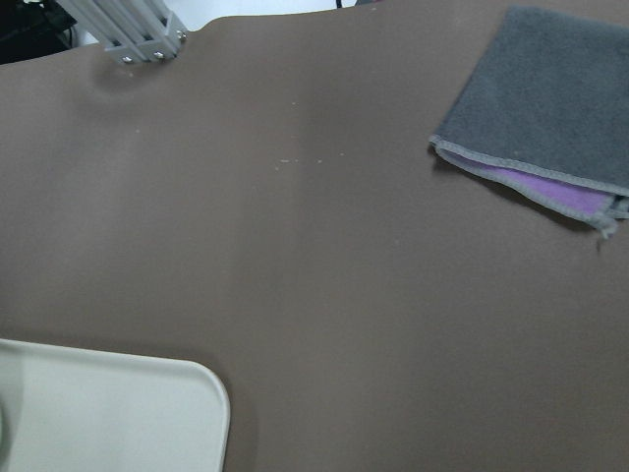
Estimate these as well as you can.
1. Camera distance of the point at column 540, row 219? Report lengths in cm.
27.5 cm
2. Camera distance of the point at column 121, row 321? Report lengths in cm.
34.3 cm
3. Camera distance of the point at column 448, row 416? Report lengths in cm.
25.8 cm
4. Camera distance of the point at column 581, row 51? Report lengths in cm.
29.0 cm
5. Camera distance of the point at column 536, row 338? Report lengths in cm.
25.7 cm
